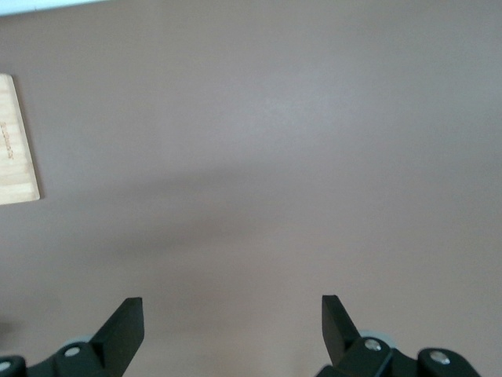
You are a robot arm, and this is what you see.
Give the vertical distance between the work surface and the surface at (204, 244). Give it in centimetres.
0.0
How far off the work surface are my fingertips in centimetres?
45.6
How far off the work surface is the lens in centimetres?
60.9
